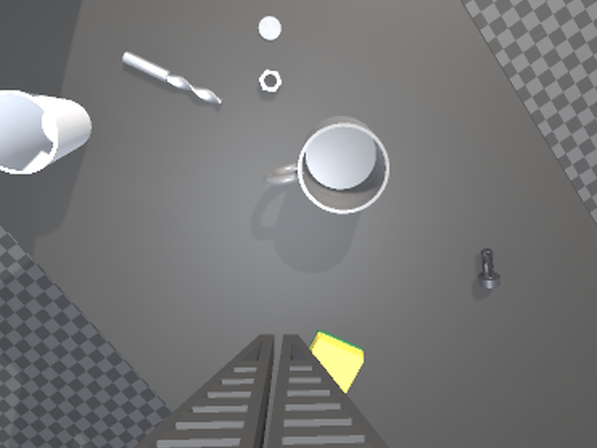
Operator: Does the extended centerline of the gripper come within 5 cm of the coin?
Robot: No.
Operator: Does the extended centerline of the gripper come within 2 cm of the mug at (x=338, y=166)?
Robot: No.
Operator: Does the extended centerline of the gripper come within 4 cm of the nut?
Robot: No.
